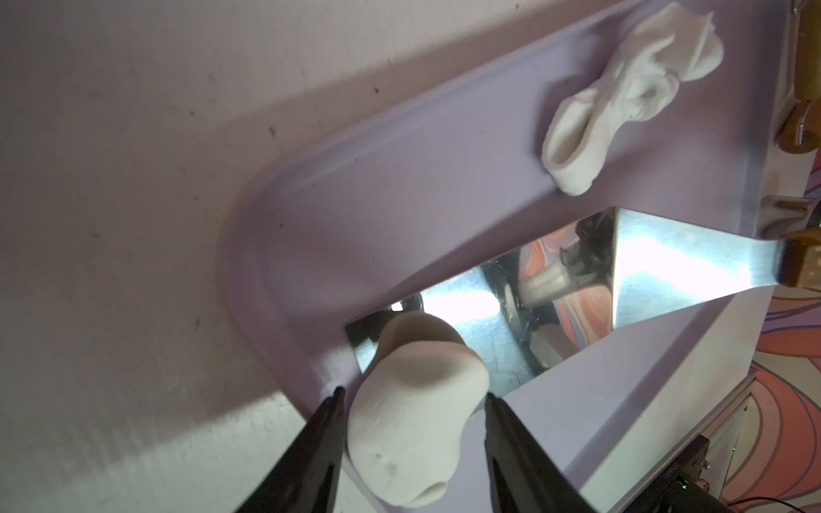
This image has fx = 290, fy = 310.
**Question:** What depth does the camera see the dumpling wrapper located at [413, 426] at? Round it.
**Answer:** 0.09 m

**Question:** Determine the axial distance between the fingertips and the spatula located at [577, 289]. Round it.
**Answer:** 0.05 m

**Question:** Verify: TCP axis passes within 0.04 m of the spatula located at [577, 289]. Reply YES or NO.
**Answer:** NO

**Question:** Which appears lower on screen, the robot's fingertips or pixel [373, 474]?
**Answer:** pixel [373, 474]

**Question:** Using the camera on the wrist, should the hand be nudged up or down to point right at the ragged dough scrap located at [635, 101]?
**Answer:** up

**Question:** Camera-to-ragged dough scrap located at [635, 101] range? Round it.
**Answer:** 0.13 m

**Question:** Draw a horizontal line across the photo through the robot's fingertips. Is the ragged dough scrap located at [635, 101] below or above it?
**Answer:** above

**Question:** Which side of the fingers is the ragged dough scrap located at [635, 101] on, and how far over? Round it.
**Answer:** right 0.10 m

